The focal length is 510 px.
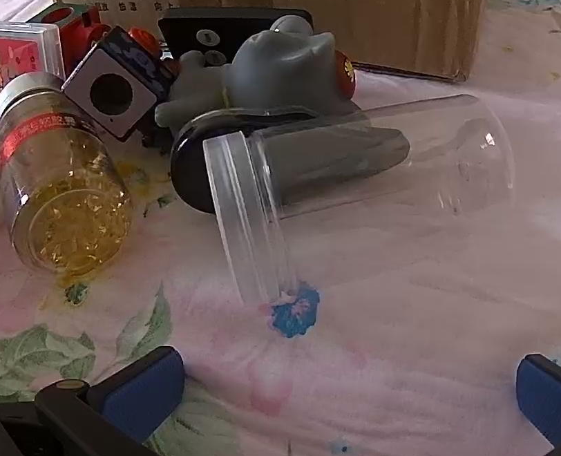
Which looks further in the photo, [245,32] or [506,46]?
[506,46]

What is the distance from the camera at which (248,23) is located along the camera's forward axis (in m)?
0.201

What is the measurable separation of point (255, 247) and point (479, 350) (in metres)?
0.075

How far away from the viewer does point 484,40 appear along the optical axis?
260mm

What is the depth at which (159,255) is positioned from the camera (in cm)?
18.4

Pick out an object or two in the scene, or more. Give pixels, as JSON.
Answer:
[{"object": "clear plastic jar", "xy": [363, 171]}]

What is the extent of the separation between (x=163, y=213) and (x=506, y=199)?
13.2 cm

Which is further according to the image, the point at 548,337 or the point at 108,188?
the point at 108,188

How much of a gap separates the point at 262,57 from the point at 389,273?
0.086 meters

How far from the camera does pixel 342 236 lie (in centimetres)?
18.1

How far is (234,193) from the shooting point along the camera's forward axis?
13.5cm

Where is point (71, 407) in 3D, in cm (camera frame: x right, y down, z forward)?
(-3.7, 3.1, 8.1)

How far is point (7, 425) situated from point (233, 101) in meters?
0.138

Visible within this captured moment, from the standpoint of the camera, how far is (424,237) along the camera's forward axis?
177mm

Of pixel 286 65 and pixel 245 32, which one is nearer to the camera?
pixel 286 65

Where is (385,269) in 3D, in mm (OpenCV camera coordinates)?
(35, 14, 171)

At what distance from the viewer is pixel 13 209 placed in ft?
0.514

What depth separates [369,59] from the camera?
23.6cm
